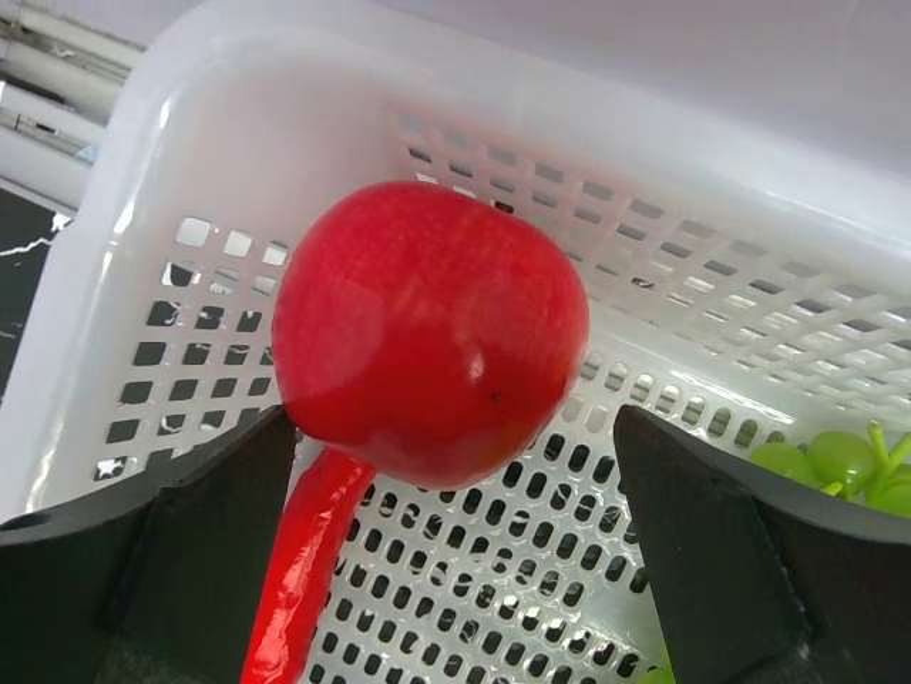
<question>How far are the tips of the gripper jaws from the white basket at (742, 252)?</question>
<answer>Around 7.9 centimeters, I'd say.</answer>
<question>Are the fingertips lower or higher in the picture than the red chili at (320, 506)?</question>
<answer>In the picture, the fingertips appear higher than the red chili at (320, 506).</answer>
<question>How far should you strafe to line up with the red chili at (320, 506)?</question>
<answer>Probably 4.4 centimeters left.</answer>
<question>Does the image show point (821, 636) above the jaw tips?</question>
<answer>No.</answer>
